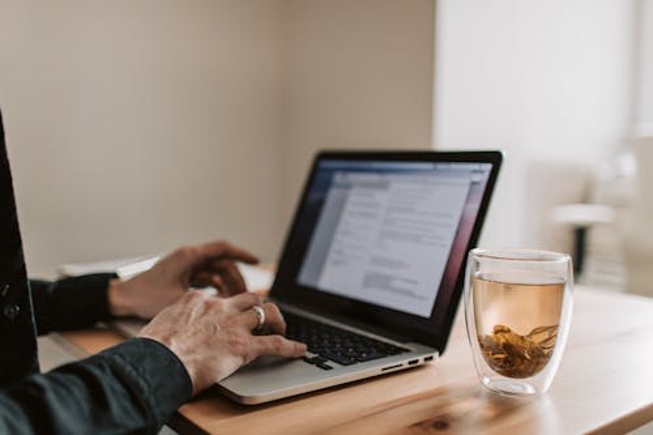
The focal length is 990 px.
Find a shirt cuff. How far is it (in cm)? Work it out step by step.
Position in the image: (152, 375)
Opposite edges: (120, 344), (182, 404)
Size in pixels = √((182 − 120)² + (404 − 344)²) = 86 px
Actual size ≈ 6.4 cm
Depth = focal length × actual size ÷ size in pixels = 990 × 6.4 ÷ 86 = 73.7 cm
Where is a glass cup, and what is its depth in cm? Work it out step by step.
Position in the image: (517, 316)
Opposite edges: (516, 395), (519, 250)
Size in pixels = √((519 − 516)² + (395 − 250)²) = 145 px
Actual size ≈ 11.3 cm
Depth = focal length × actual size ÷ size in pixels = 990 × 11.3 ÷ 145 = 77.2 cm
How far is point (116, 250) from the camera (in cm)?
128.7
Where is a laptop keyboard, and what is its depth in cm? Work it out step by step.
Position in the image: (336, 342)
Opposite edges: (286, 331), (408, 350)
Size in pixels = √((408 − 286)² + (350 − 331)²) = 123 px
Actual size ≈ 10.8 cm
Depth = focal length × actual size ÷ size in pixels = 990 × 10.8 ÷ 123 = 86.9 cm
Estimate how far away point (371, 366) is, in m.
0.805
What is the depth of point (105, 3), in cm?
123.1
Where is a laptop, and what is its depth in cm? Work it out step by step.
Position in the image: (372, 267)
Opposite edges: (260, 402), (456, 152)
Size in pixels = √((456 − 260)² + (402 − 152)²) = 318 px
Actual size ≈ 30.5 cm
Depth = focal length × actual size ÷ size in pixels = 990 × 30.5 ÷ 318 = 95.0 cm
